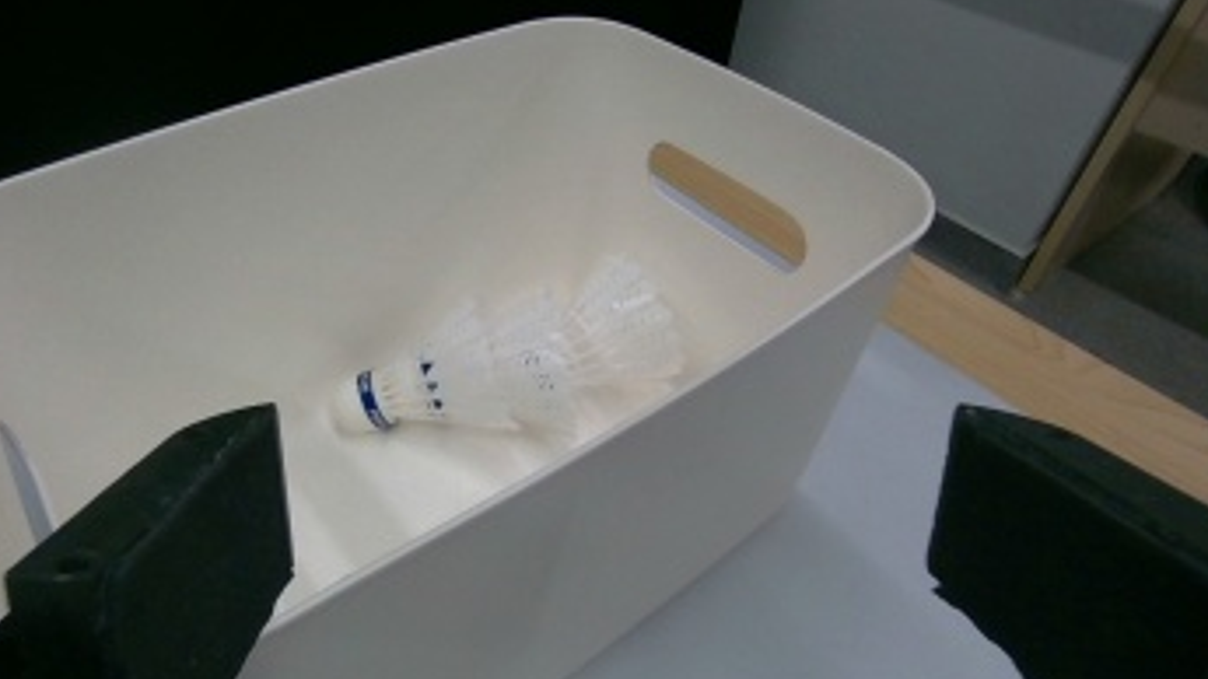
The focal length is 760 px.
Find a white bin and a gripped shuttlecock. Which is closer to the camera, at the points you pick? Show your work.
White bin: pixel (159, 285), depth ≈ 26.7 cm
Gripped shuttlecock: pixel (498, 372), depth ≈ 31.9 cm
Comparison: 26.7 < 31.9
Answer: white bin
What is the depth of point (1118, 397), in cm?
39.4
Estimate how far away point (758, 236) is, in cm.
46.7
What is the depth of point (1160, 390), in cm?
122.1
